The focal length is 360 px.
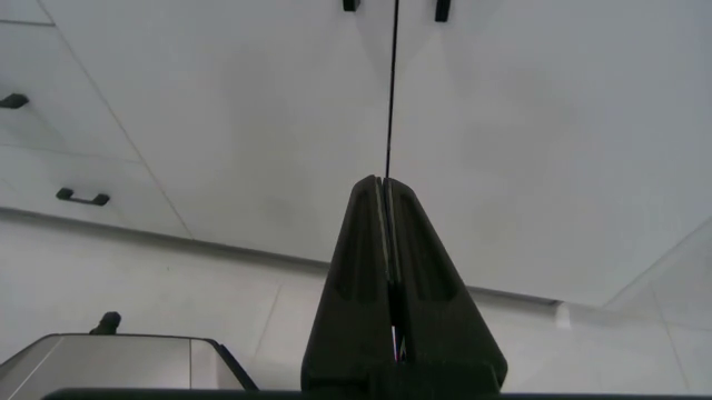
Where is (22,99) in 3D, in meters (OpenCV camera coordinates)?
(-0.452, -0.138, 0.482)

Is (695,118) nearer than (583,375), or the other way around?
(695,118)

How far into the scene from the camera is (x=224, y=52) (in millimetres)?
364

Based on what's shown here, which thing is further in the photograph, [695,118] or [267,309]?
[267,309]

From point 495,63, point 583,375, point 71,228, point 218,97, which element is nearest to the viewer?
point 495,63

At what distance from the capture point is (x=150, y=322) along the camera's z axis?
0.71 metres

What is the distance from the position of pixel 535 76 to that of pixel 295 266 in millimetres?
599

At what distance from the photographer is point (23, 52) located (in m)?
0.42

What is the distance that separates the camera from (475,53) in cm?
32.0

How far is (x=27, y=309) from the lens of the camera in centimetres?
74.2

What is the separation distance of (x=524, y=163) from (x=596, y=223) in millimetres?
147

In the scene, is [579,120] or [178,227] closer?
[579,120]

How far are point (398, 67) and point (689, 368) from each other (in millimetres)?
751

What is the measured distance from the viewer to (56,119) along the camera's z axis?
50.7cm

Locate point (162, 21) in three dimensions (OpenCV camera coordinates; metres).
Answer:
(-0.189, -0.175, 0.349)

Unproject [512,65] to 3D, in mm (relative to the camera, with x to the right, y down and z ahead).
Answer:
(138, -121, 320)

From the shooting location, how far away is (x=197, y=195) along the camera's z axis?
58.7 cm

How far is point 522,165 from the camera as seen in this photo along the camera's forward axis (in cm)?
40.7

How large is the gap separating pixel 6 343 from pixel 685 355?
1.28 m

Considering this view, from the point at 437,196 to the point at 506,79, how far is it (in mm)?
182

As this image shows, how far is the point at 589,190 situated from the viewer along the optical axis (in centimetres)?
41.7

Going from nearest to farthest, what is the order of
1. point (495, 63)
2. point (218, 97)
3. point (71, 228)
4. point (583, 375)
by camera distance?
point (495, 63), point (218, 97), point (583, 375), point (71, 228)

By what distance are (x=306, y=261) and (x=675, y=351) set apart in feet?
2.35
